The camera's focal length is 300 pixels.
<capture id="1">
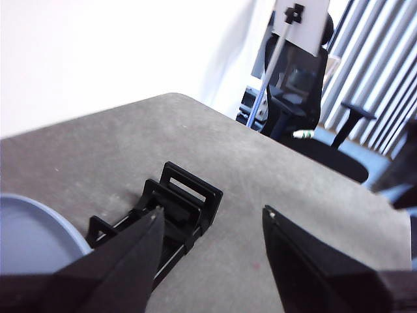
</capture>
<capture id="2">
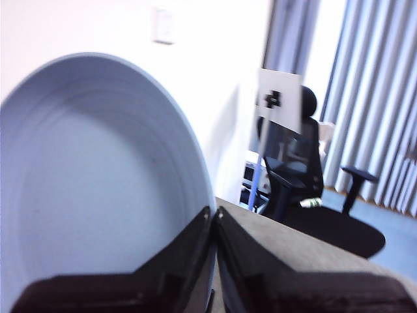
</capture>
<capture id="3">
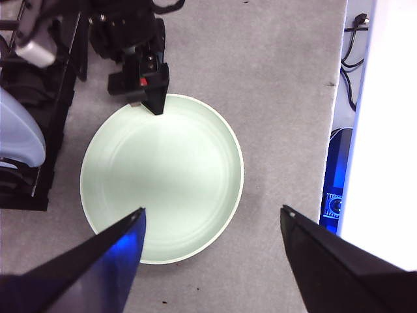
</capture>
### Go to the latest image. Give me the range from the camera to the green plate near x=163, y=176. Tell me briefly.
That's 0.366 meters.

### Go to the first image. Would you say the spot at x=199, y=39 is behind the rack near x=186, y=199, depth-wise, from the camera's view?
Yes

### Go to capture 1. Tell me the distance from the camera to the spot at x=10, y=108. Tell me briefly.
The camera is 0.564 meters from the spot at x=10, y=108.

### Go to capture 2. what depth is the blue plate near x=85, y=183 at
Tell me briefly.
Maybe 0.179 meters.

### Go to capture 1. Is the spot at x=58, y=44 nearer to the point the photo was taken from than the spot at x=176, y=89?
Yes

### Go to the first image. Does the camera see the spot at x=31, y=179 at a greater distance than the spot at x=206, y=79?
No

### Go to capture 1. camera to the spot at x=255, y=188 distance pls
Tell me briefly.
I'd say 0.669 meters.

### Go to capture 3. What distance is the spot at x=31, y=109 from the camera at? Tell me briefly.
That's 0.401 meters.

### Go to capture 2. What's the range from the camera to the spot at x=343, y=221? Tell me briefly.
The depth is 1.669 meters.

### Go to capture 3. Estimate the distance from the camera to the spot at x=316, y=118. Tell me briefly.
Around 0.351 meters.

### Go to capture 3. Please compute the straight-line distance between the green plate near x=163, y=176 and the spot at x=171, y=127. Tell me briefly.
About 0.063 meters.

